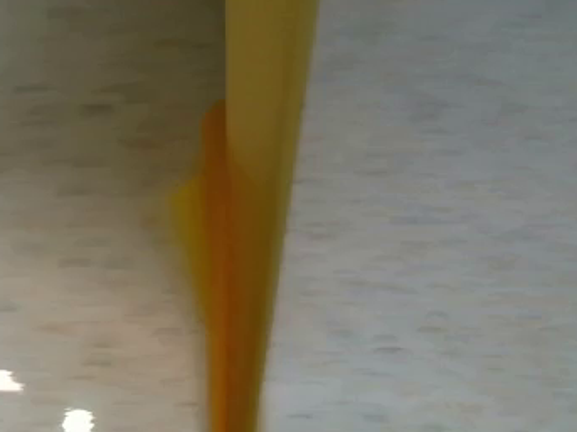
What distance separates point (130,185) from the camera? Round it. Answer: Approx. 0.15 m
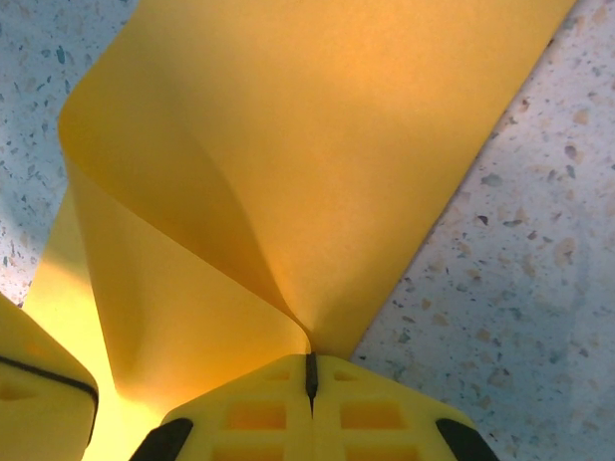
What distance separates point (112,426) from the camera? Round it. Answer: Approx. 0.12 m
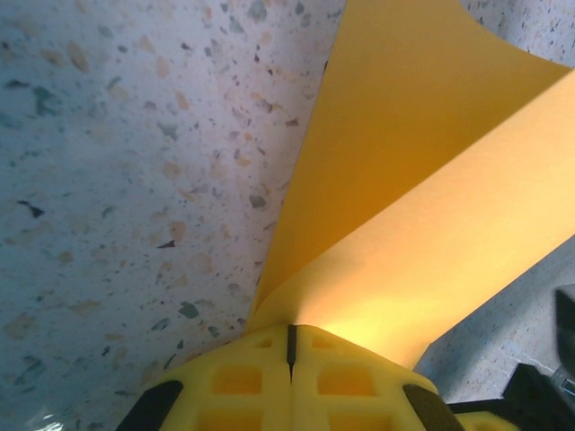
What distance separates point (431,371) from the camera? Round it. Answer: Approx. 0.17 m
